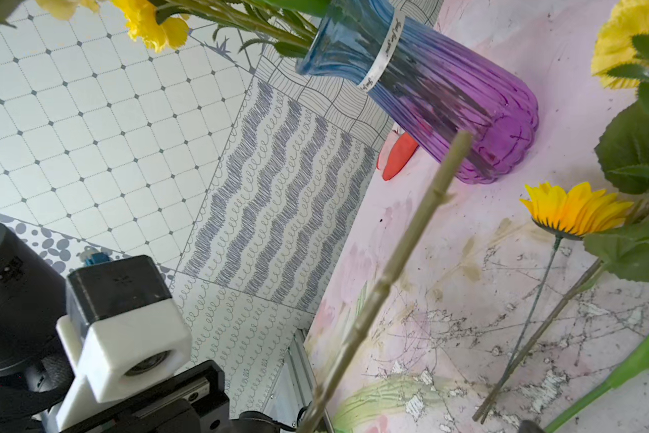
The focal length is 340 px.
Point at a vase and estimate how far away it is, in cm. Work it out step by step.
Location: (442, 90)
Opposite edges: (327, 10), (530, 145)
Size in pixels = √((530 − 327)² + (145 − 10)²) = 244 px
Real size ≈ 21.0 cm
Depth = focal length × real size / size in pixels = 340 × 21.0 / 244 = 29.3 cm
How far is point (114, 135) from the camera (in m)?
0.53
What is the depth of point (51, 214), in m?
0.53
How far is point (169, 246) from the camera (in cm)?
60.0
